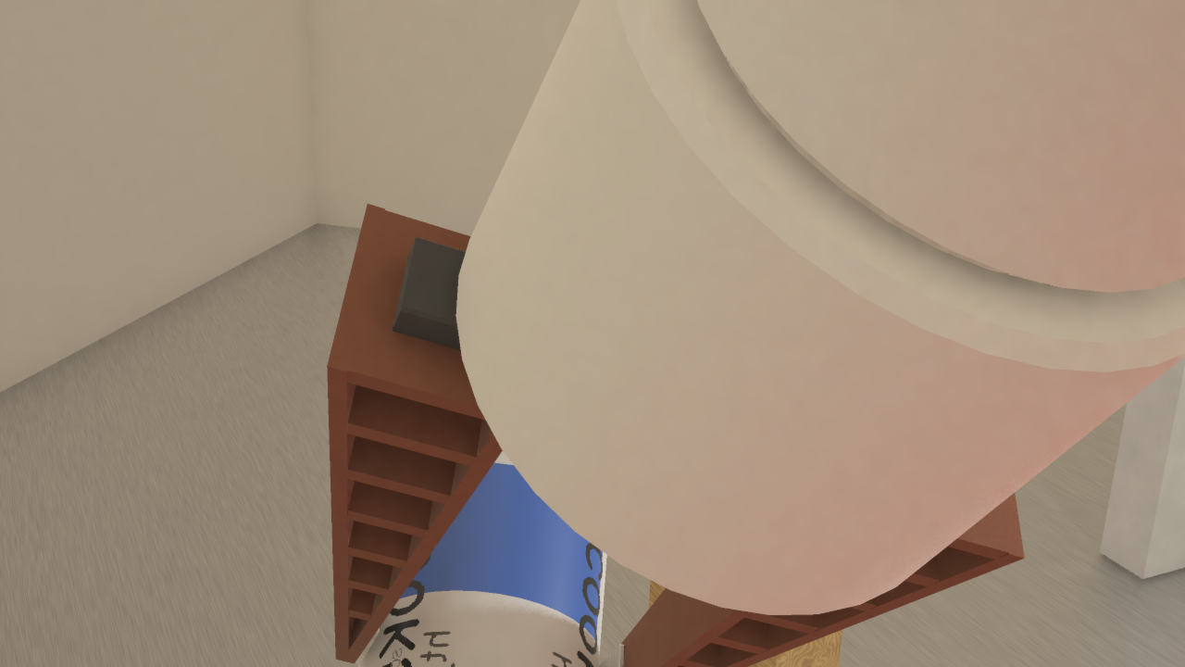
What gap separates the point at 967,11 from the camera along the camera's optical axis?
0.363 ft

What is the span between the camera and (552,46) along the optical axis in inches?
150.70

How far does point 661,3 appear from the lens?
13.8 cm

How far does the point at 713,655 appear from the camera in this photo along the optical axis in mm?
264

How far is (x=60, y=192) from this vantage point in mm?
3021

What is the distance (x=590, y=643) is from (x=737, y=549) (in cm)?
13.2

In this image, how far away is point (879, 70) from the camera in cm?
11.8

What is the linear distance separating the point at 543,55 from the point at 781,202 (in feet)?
12.479

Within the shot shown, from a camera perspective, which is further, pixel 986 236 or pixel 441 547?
pixel 441 547

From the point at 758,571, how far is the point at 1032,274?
55 mm

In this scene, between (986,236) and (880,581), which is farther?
(880,581)

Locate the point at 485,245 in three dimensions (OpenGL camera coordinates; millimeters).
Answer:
(-14, 12, -175)

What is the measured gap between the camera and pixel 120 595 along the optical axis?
2152 mm

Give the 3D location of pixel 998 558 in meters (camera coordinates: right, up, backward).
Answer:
(0.064, -0.035, -0.209)

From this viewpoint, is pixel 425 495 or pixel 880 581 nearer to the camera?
pixel 880 581

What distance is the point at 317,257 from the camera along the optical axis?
3.894 metres

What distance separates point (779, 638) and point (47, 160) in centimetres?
302.5

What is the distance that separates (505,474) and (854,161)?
180 mm

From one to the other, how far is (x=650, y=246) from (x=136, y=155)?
11.048 feet

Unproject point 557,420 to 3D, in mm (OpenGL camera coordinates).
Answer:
(-4, -11, -162)

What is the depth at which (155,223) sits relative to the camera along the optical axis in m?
3.394

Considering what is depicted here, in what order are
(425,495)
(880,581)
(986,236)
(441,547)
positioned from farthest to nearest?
(441,547) → (425,495) → (880,581) → (986,236)

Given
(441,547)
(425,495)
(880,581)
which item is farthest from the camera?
(441,547)
